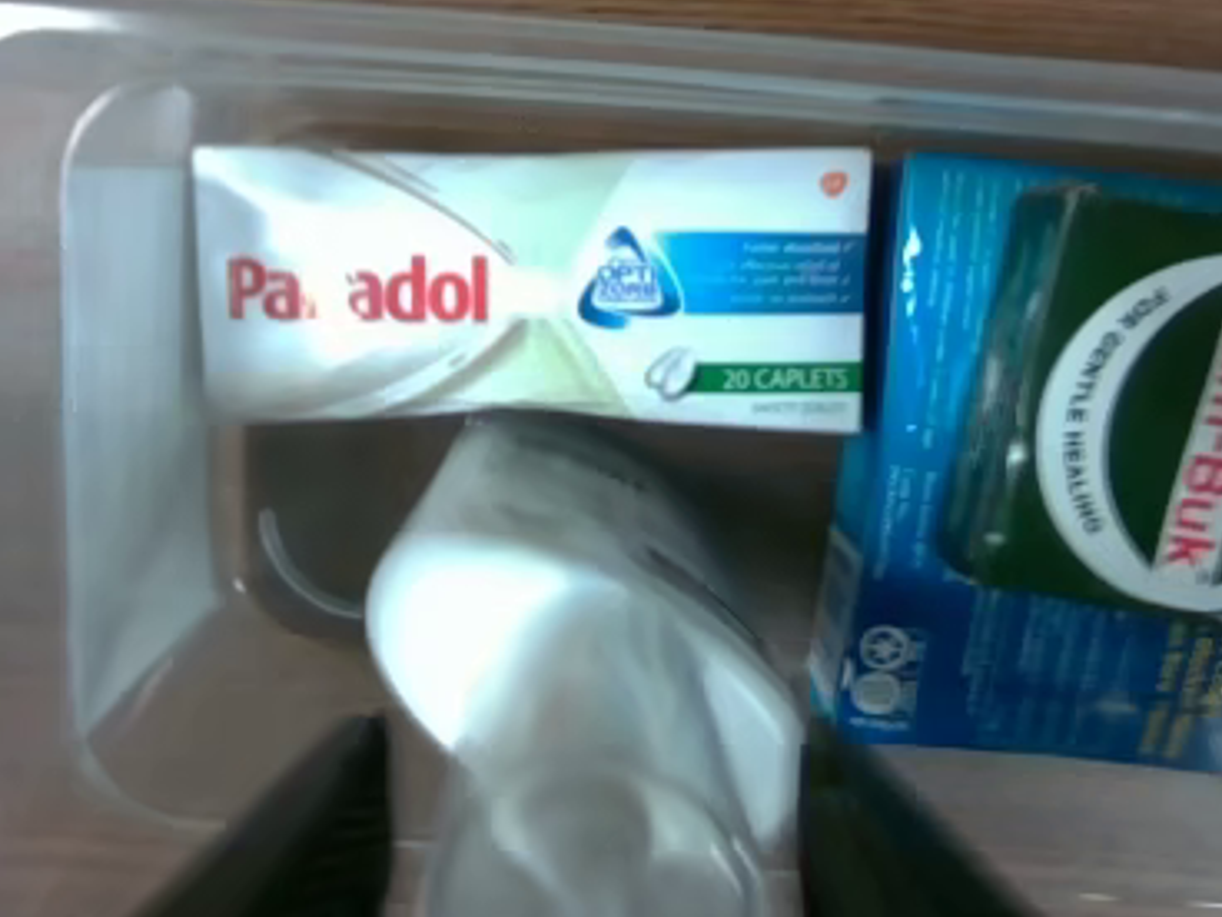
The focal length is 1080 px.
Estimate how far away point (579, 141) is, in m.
0.219
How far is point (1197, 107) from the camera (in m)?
0.217
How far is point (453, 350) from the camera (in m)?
0.189
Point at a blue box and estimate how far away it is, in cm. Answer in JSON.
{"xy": [954, 666], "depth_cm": 19.9}
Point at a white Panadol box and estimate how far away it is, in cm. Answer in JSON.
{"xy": [602, 284], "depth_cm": 18.7}
